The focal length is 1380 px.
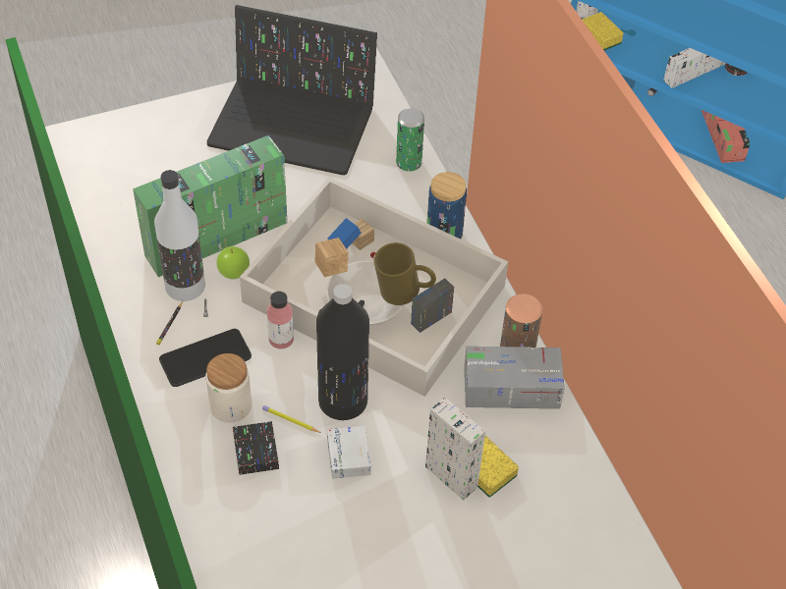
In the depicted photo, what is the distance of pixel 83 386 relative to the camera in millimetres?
3333

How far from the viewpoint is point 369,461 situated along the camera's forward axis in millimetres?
2347

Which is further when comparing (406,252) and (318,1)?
(318,1)

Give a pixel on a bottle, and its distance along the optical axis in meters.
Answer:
(280, 321), 2.462 meters

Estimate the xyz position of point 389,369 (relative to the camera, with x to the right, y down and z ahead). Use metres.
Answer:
(-0.006, 0.135, 2.472)

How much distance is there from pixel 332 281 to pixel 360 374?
0.289 meters

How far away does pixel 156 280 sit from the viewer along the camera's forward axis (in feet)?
8.594

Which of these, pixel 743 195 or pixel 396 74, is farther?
pixel 396 74

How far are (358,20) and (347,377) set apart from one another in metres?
2.108

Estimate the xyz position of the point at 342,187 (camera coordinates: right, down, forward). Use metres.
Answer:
(-0.098, -0.207, 2.680)

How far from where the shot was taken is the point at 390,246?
250.5cm

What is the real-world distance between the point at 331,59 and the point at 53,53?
1.515 meters

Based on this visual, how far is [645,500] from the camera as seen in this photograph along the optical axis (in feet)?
9.843

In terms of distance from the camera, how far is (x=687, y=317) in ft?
8.421

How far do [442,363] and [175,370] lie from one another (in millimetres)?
481

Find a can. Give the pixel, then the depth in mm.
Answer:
(410, 139), 2738 mm

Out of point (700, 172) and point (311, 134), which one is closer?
point (311, 134)

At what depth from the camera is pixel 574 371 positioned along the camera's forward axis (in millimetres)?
3198

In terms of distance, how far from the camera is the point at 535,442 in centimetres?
241.5
